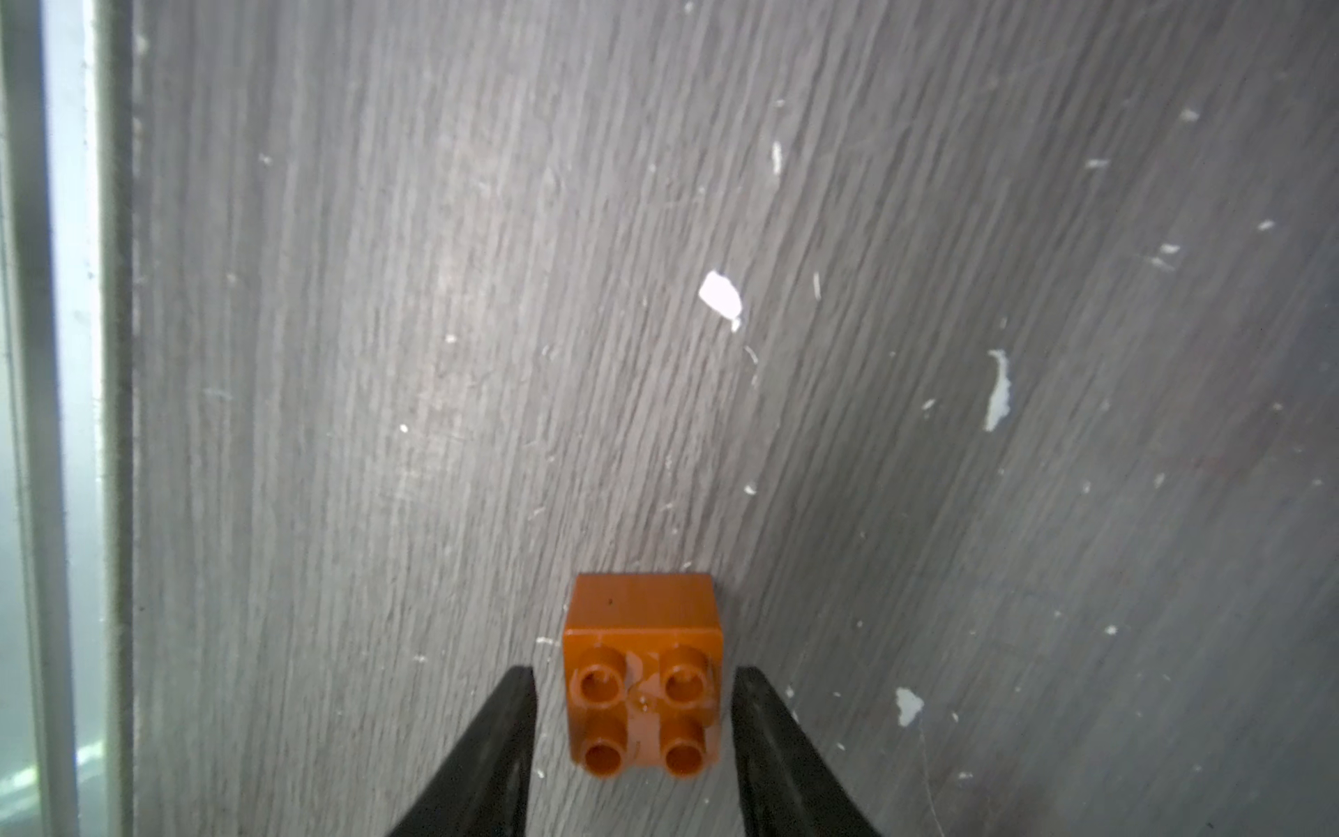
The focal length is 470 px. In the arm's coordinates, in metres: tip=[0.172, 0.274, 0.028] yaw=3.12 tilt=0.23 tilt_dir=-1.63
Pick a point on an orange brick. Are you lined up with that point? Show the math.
Orange brick: pixel (644, 643)
Spot straight below the gripper: (654, 688)
Error right in the picture ≈ -0.002 m
Error up in the picture ≈ 0.013 m
Picture right, in the arm's axes = (cos(yaw), sin(yaw)) = (cos(3.12), sin(3.12)) = (-1.000, 0.022)
Picture up, in the arm's axes = (-sin(yaw), cos(yaw)) = (-0.022, -1.000)
Move = error right × picture right + error up × picture up = -0.002 × (-1.000, 0.022) + 0.013 × (-0.022, -1.000) = (0.002, -0.013) m
Goal = tip + move = (0.172, 0.274) + (0.002, -0.013) = (0.174, 0.261) m
Distance to move = √(0.002² + (-0.013)²) = 0.013 m
Lined up (within 0.02 m)? 0.013 < 0.02, so yes
